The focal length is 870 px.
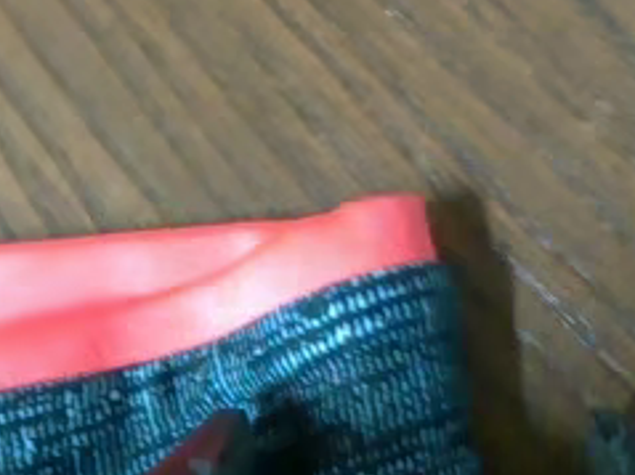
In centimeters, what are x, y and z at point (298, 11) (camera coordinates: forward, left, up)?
(12.6, 0.3, 3.3)

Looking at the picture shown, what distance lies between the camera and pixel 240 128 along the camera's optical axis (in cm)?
12.4

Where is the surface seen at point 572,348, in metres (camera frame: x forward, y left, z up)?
(0.104, -0.031, -0.014)

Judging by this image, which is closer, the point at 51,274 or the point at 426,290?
the point at 426,290

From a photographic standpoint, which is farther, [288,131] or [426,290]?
[288,131]

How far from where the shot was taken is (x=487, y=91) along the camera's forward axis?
4.54 inches

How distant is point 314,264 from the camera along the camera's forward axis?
0.11 m

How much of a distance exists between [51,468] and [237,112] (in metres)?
0.05

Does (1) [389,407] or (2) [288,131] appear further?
(2) [288,131]

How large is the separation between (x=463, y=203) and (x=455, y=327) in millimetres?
20

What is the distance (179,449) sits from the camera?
86 mm

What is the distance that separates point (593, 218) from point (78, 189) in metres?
0.07

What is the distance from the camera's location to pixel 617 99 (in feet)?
0.36

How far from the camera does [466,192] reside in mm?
113

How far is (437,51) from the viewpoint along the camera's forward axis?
0.389 feet

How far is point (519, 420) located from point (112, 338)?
0.05 meters

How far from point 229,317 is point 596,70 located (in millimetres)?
58

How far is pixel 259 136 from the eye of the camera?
0.403ft

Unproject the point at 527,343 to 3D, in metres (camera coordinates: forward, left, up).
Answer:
(0.106, -0.026, -0.013)

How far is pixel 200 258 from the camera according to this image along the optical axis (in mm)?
116
